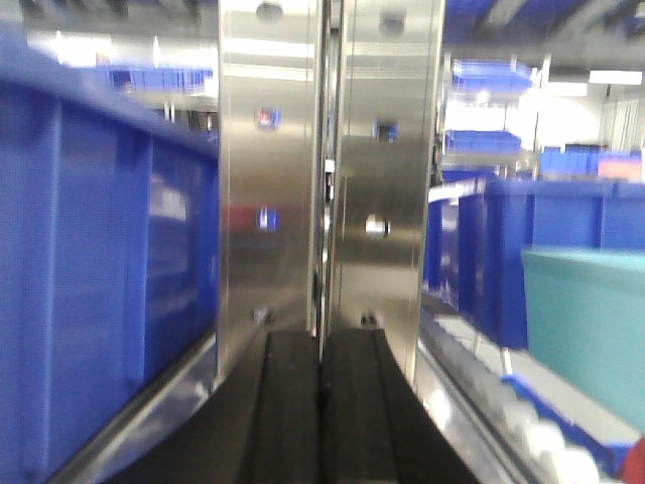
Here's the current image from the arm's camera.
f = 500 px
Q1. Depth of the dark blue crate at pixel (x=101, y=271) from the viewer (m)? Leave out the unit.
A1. 0.243

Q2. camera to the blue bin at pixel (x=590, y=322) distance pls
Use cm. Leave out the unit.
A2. 36.9

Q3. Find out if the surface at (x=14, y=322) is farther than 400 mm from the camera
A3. Nope

